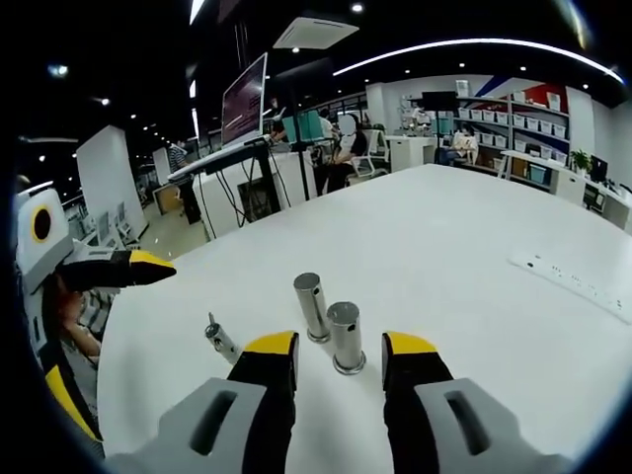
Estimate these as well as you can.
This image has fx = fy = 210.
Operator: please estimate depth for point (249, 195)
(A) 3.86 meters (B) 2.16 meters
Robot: (B)
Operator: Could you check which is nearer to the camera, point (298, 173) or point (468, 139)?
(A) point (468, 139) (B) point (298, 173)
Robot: (B)
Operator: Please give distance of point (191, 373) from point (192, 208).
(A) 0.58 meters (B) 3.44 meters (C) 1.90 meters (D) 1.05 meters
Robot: (B)
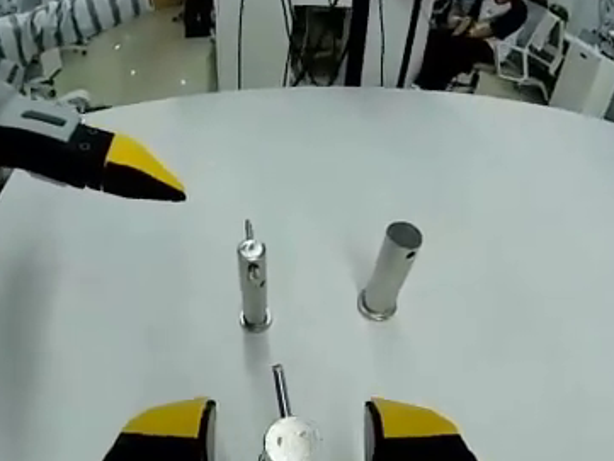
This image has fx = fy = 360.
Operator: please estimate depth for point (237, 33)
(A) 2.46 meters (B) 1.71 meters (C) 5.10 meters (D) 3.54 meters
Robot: (B)
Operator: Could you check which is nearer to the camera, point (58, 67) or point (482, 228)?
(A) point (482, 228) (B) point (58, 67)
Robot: (A)
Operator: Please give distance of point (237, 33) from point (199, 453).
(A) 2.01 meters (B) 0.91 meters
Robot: (A)
